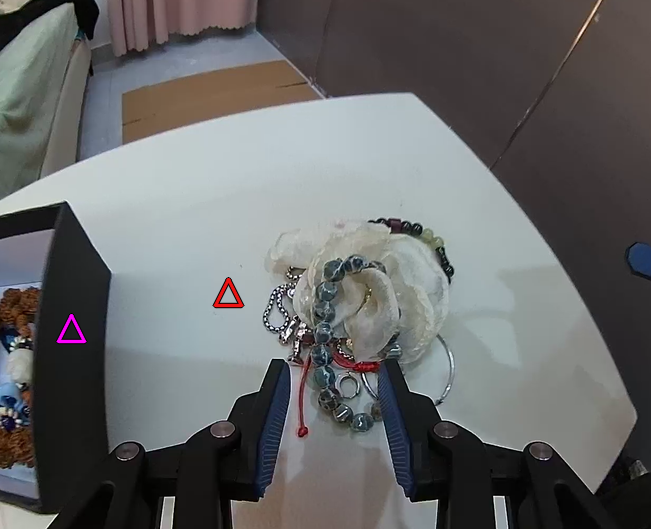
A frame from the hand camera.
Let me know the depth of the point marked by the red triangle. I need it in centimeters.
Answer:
15.6
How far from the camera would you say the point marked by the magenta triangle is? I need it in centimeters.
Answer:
9.7
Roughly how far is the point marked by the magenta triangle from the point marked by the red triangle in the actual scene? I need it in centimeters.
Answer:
8.0
